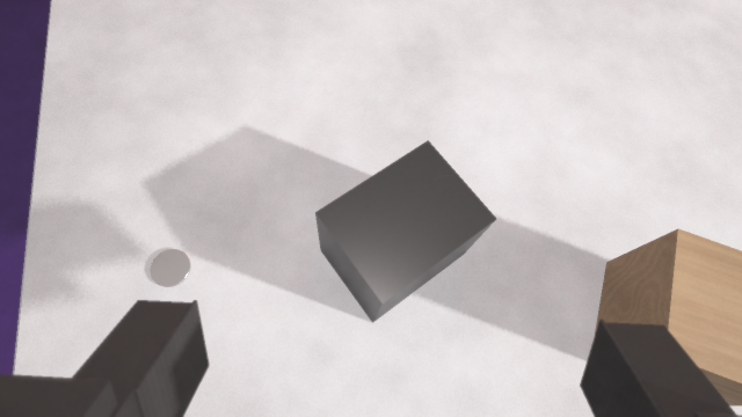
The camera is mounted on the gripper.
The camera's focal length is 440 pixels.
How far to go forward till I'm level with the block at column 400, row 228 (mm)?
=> 64
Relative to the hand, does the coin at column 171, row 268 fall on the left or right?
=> left
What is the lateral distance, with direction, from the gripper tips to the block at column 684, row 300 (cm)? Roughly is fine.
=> right 11
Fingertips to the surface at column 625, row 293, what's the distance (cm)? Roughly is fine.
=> 14
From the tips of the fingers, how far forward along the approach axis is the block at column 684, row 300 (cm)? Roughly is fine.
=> 5
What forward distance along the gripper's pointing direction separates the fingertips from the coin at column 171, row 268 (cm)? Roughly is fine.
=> 8
